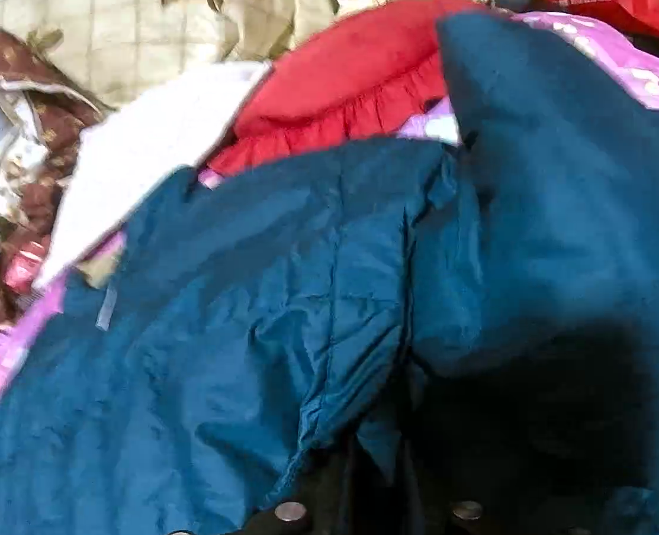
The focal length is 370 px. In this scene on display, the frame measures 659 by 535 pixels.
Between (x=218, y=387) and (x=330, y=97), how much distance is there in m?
0.27

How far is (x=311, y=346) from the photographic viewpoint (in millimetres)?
145

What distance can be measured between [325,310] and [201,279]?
98mm

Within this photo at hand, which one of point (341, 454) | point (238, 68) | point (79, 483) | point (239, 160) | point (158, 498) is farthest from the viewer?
point (238, 68)

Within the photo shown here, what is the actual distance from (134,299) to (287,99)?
221mm

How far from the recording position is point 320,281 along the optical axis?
0.548 ft

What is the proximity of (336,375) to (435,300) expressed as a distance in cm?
4.7

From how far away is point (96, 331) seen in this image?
0.818 ft

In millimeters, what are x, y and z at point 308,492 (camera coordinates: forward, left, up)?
(76, 6, -53)

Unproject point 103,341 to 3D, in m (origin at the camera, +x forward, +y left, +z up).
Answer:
(0.234, 0.171, -0.045)

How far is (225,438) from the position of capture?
135mm

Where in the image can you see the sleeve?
(604, 195)

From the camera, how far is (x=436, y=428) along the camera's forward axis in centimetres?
10.7

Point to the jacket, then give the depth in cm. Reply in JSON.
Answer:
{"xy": [189, 373], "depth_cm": 16.5}

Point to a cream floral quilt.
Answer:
(129, 6)

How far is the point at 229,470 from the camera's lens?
0.12 meters

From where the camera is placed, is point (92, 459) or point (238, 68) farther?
point (238, 68)

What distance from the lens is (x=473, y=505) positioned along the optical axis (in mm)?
62

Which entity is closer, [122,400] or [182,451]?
[182,451]

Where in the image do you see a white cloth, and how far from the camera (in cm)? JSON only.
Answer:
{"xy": [142, 164], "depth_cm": 40.7}

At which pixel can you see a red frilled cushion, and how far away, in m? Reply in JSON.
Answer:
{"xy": [343, 87], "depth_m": 0.309}

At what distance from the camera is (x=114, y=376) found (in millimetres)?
205
